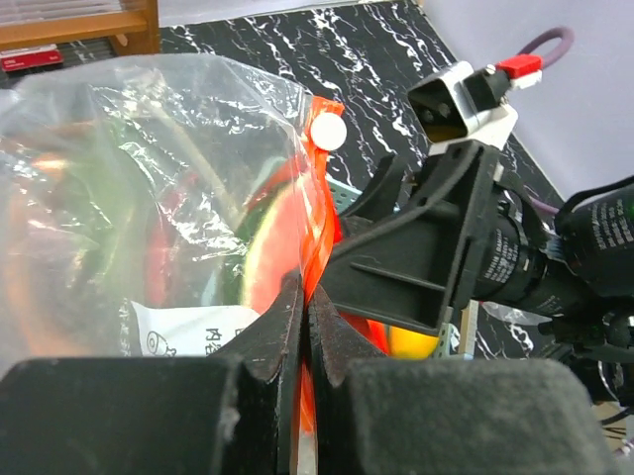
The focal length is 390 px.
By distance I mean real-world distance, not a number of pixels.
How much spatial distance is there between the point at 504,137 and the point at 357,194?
25.6 cm

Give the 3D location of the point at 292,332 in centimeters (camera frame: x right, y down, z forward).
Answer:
(-0.4, 2.2, 9.4)

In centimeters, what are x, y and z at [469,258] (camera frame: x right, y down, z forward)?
(8.3, 1.0, 20.2)

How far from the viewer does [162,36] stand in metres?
0.59

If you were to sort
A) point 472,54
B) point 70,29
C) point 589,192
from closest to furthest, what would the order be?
point 589,192, point 70,29, point 472,54

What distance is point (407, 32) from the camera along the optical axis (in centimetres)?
78.1

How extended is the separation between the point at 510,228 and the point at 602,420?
0.50 meters

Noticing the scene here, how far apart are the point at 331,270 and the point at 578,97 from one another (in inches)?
28.72

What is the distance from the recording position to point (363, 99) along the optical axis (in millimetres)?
664

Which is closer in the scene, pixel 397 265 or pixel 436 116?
pixel 397 265

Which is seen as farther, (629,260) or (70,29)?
(70,29)

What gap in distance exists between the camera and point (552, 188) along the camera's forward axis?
71.8 cm

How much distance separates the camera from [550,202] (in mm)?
700

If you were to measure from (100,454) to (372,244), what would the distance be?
0.17m

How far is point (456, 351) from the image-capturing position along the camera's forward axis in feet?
1.50

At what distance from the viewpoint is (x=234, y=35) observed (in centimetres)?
63.8

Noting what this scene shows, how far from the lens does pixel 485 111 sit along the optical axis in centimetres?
22.8
